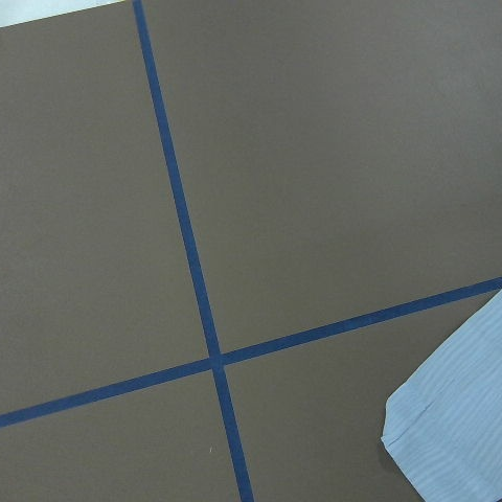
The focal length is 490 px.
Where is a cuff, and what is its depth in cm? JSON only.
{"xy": [434, 442], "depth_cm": 39.9}
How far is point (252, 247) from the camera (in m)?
0.451
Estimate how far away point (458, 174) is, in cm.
47.4
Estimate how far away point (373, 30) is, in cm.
52.5
